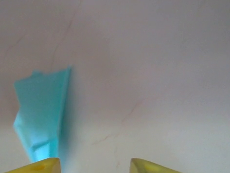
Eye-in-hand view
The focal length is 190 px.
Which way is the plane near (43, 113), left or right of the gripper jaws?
Left.
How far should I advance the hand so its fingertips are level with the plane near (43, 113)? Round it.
17 cm.
